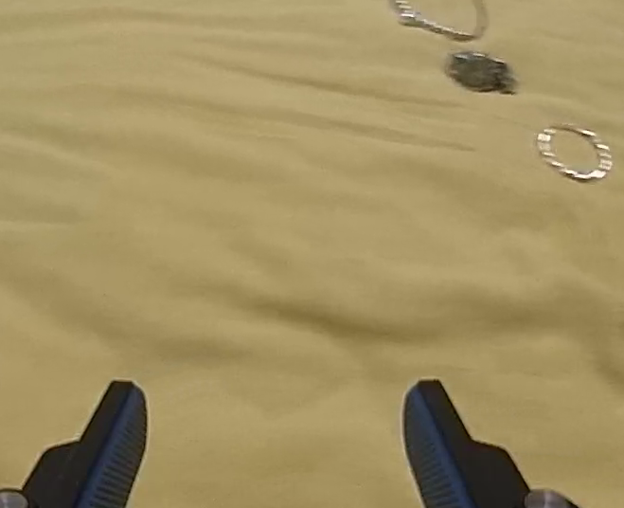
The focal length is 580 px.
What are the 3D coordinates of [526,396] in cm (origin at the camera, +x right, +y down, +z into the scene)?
(8.2, 5.4, 20.7)

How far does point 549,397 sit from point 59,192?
24.1 cm

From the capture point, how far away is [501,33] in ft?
1.109

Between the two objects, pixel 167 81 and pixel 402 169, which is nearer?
pixel 402 169

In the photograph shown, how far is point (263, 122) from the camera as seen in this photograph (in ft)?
0.957

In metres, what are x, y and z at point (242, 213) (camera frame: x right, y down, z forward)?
(-0.031, -0.018, 0.259)

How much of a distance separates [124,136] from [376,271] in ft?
0.496

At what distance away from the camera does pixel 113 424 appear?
9.9 cm

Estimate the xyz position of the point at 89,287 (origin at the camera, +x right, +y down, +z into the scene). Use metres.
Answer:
(-0.096, 0.015, 0.238)

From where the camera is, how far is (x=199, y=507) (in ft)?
0.612

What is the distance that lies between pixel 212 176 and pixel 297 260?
0.206 feet

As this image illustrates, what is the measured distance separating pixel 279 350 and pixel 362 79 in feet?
0.543

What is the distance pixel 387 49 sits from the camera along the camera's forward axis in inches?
12.83

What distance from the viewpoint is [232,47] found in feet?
1.087

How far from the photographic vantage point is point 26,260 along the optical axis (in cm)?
24.6

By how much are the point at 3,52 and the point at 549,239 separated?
0.366 metres

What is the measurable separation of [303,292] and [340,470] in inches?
2.94

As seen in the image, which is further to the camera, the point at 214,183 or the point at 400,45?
the point at 400,45

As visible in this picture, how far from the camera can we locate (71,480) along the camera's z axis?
82 millimetres

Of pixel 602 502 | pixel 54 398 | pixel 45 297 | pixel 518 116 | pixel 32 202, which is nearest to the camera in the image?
pixel 602 502

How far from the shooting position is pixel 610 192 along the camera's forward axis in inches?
10.30

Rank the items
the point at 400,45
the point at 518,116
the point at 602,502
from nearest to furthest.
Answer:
the point at 602,502 < the point at 518,116 < the point at 400,45

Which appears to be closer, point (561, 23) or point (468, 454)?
point (468, 454)
